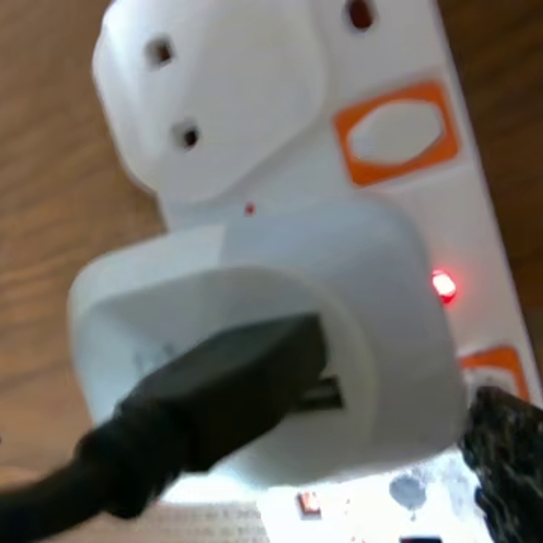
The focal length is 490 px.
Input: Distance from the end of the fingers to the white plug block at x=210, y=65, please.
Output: 7.6 cm in a straight line.
